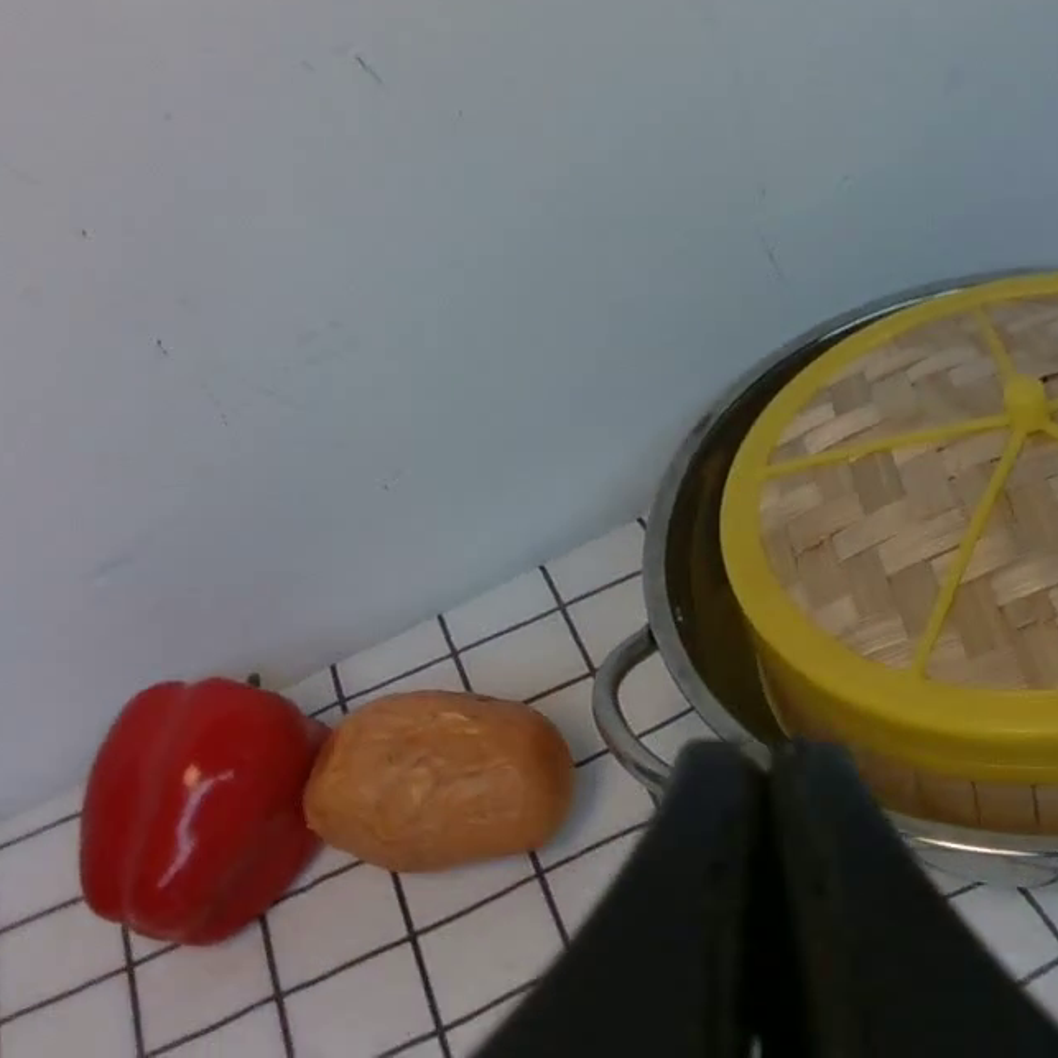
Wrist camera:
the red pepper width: 7.2 cm.
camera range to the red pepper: 48.8 cm.
